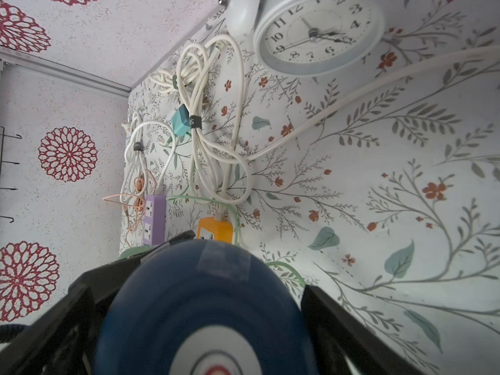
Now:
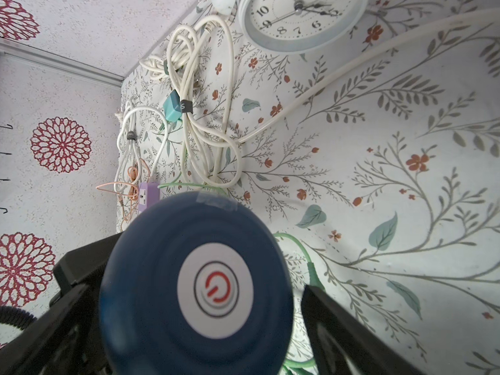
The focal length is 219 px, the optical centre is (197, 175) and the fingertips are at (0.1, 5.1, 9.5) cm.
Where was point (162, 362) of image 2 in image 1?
out of view
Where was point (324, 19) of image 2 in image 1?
[338, 45]
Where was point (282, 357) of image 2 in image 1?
out of view
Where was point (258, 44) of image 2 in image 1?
[270, 66]
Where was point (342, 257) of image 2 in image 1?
[356, 283]
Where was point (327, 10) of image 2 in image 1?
[341, 37]
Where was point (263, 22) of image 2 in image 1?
[276, 47]
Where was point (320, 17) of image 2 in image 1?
[334, 43]
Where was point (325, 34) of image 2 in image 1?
[338, 59]
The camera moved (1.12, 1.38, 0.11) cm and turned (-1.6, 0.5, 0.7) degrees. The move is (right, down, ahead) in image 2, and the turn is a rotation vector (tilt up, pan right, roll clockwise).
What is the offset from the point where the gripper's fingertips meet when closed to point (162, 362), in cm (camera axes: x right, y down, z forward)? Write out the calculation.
Same point in image 1: out of view, so can't triangulate
Depth by eye ≈ 6.8 cm
Right of the camera ≈ -1.1 cm
Down from the camera ≈ 5.4 cm
From the fingertips = (right, down, depth) - fingertips = (-1.1, 5.4, 6.8) - (0.1, 5.1, 9.5) = (-1.2, 0.3, -2.7) cm
If I closed now, would that point be between the fingertips? maybe
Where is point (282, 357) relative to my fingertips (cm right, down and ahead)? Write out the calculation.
Same point in image 1: out of view, so can't triangulate
Depth by eye ≈ 7.8 cm
Right of the camera ≈ 3.0 cm
Down from the camera ≈ 6.1 cm
From the fingertips = (right, down, depth) - fingertips = (3.0, 6.1, 7.8) - (0.1, 5.1, 9.5) = (2.9, 1.0, -1.7) cm
If I closed now, would that point be between the fingertips? maybe
